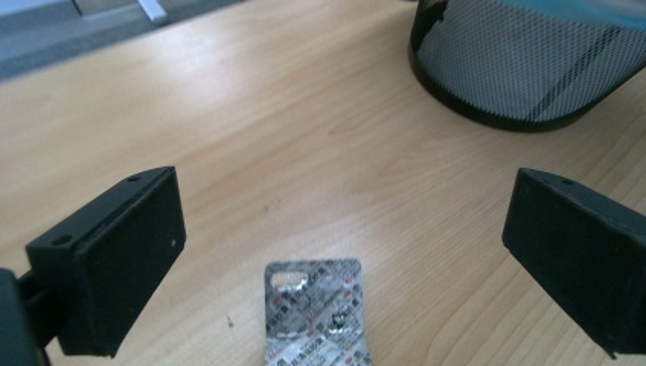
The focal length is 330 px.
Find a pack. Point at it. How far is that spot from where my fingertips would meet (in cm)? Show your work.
Where the fingertips would meet: pixel (352, 189), depth ~ 11.2 cm
Pack: pixel (319, 314), depth ~ 19.2 cm
Forward = object depth - fingertip depth = 19.2 - 11.2 = 8.0 cm
Right of the fingertips ~ -1.2 cm
Down from the fingertips ~ 7.4 cm
Straight-line distance = sqrt(forward**2 + right**2 + down**2) = sqrt(8.0**2 + (-1.2)**2 + 7.4**2) = 11.0 cm
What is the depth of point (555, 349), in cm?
20.0
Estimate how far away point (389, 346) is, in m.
0.20
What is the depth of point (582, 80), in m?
0.24
